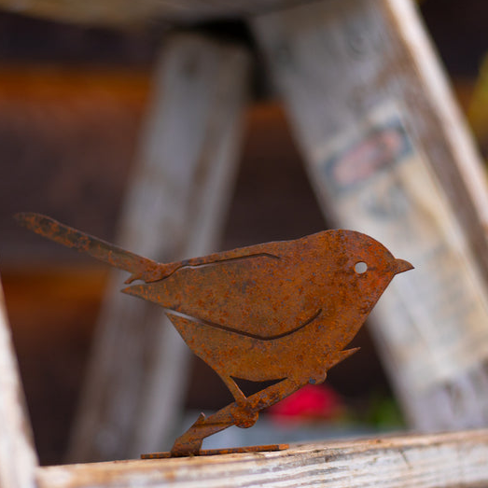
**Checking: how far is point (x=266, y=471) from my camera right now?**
About 60.7cm from the camera.

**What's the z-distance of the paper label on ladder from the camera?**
The paper label on ladder sits about 85.3cm away.

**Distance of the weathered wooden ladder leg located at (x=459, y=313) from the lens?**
Depth: 84.5cm.

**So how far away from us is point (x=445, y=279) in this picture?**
Roughly 84.8cm.

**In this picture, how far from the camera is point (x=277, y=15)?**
The camera is 91.1cm from point (x=277, y=15).

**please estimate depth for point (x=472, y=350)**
Around 84.0cm.

